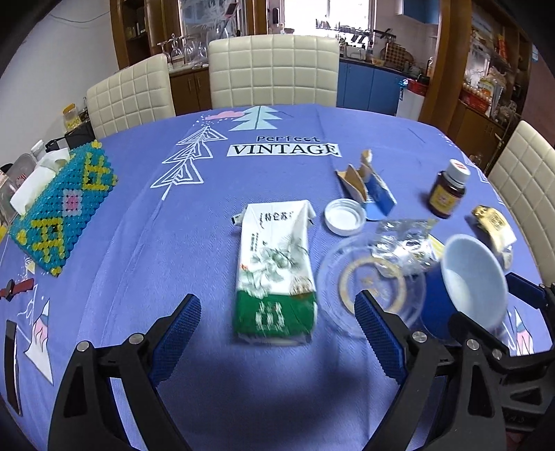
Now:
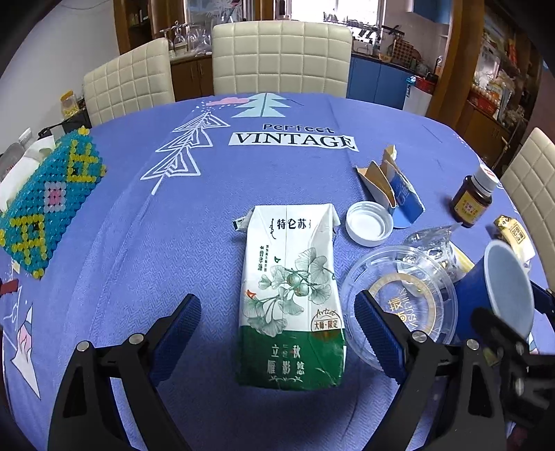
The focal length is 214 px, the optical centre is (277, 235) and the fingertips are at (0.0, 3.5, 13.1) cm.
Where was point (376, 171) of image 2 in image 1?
[352, 173]
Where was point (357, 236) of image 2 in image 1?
[334, 227]
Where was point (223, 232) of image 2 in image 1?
[224, 228]
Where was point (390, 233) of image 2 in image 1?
[363, 224]
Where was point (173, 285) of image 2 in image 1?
[183, 271]
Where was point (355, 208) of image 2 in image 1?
[333, 204]
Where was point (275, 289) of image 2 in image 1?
[262, 264]
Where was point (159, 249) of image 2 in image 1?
[171, 243]
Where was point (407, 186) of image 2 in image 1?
[380, 184]
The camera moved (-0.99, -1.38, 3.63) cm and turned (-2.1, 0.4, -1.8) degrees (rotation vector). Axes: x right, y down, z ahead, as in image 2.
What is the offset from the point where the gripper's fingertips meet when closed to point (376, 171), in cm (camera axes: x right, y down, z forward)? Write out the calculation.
Same point in image 1: (352, 173)
Lens distortion: too large to triangulate
Depth ≈ 18.4 cm
Right of the camera ≈ 9.5 cm
Down from the camera ≈ -6.2 cm
Offset = (right, down, depth) − fingertips = (9.5, -6.2, 18.4) − (0.0, 3.5, 13.1) = (9.5, -9.7, 5.3) cm
If I closed now, would that point be between the fingertips? no
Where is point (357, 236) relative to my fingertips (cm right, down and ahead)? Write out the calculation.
Same point in image 1: (334, 227)
Lens distortion: too large to triangulate
Depth ≈ 15.6 cm
Right of the camera ≈ 6.1 cm
Down from the camera ≈ 0.1 cm
Offset = (right, down, depth) − fingertips = (6.1, 0.1, 15.6) − (0.0, 3.5, 13.1) = (6.1, -3.4, 2.5) cm
If I closed now, would that point be between the fingertips? no
